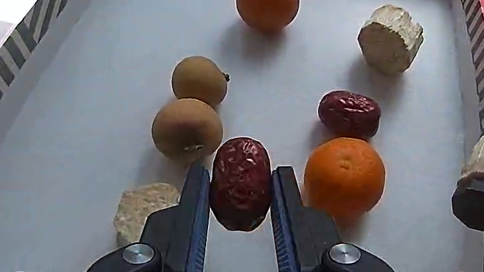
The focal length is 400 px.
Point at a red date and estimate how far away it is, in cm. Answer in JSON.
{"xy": [240, 192], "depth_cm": 11.4}
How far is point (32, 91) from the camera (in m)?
0.191
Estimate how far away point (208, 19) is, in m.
0.222
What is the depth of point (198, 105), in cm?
16.1
